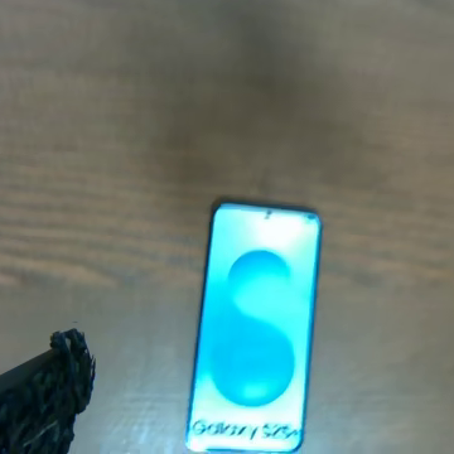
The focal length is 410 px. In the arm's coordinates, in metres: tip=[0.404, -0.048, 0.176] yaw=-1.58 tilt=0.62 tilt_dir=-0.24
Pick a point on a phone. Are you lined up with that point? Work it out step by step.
Phone: pixel (260, 284)
Spot straight below the gripper: (237, 316)
Gap right in the image ~ 0.015 m
Gap up in the image ~ 0.021 m
Image right, in the arm's axes = (cos(yaw), sin(yaw)) = (cos(-1.58), sin(-1.58)) = (-0.009, -1.000)
Image up, in the arm's axes = (-sin(yaw), cos(yaw)) = (1.000, -0.009)
Move = gap right * image right + gap up * image up = 0.015 * (-0.009, -1.000) + 0.021 * (1.000, -0.009) = (0.021, -0.015) m
New position = tip + move = (0.404, -0.048) + (0.021, -0.015) = (0.425, -0.063) m
Length of the move = sqrt(0.021**2 + (-0.015)**2) = 0.026 m
Lined up (within 0.02 m)? 0.026 >= 0.02, so no
